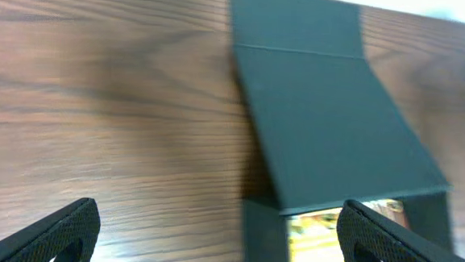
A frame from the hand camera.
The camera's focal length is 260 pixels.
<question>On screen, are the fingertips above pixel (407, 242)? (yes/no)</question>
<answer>yes</answer>
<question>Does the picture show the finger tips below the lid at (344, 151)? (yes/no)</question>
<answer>yes</answer>
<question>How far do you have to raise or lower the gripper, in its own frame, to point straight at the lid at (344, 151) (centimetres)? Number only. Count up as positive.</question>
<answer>-6.0</answer>
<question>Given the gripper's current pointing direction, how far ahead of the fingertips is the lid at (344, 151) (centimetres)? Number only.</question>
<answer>13.4</answer>
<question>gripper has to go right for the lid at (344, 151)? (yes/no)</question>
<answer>yes</answer>
